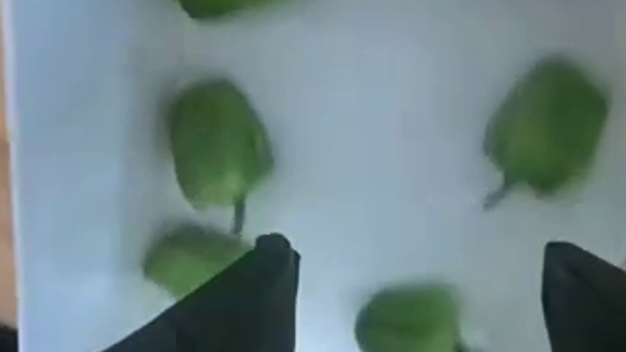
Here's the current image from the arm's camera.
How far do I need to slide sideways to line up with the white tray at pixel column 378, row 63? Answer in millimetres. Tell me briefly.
Probably 7mm to the left.

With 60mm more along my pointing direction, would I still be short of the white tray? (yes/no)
Yes.

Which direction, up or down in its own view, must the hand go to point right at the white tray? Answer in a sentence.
Move up in the image.

